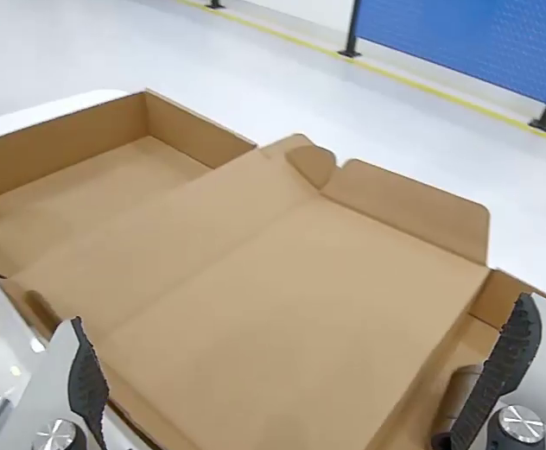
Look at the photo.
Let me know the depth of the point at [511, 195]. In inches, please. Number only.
74.1
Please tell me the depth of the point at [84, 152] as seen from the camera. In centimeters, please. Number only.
58.8
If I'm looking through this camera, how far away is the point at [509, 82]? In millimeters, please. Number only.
2524
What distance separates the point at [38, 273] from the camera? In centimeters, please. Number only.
34.2
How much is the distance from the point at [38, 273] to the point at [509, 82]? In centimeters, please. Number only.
282.3
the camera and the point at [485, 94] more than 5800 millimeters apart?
No.
